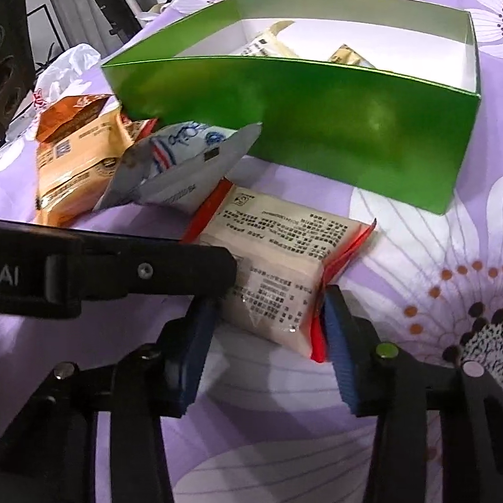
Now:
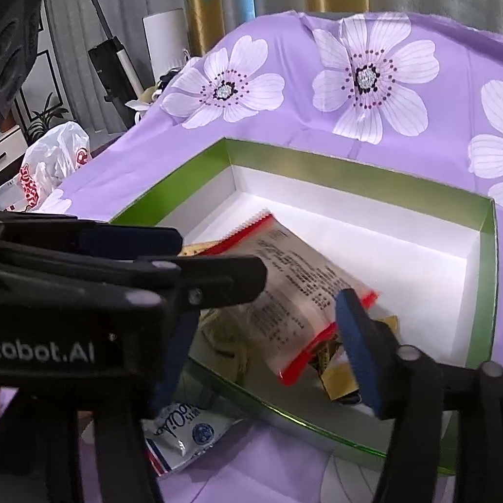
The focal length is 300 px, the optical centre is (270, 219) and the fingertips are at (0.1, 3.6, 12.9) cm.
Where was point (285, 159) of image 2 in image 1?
[288, 3]
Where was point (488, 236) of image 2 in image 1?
[471, 46]
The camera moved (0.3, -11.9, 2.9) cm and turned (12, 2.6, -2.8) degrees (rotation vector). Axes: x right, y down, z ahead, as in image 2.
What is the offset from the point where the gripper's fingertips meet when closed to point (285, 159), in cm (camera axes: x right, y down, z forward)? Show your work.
In image 1: (288, 3)
Lens distortion: too large to triangulate
Estimated depth ≈ 28.1 cm
Right of the camera = (x − centre x) × depth / focal length = (285 − 270) × 28.1 / 300 = 1.4 cm
Down from the camera = (y − centre y) × depth / focal length = (159 − 219) × 28.1 / 300 = -5.6 cm
Offset = (right, down, depth) − fingertips = (1.4, -5.6, 28.1) − (0.1, 3.6, 12.9) = (1.3, -9.2, 15.2) cm
Is that point where the fingertips would close? no
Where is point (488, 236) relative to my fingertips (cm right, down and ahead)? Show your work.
In image 1: (471, 46)
Lens distortion: too large to triangulate
Estimated depth ≈ 17.6 cm
Right of the camera ≈ 15.9 cm
Down from the camera ≈ 1.2 cm
Offset = (right, down, depth) − fingertips = (15.9, 1.2, 17.6) − (0.1, 3.6, 12.9) = (15.8, -2.4, 4.7) cm
Is that point where the fingertips would close? no
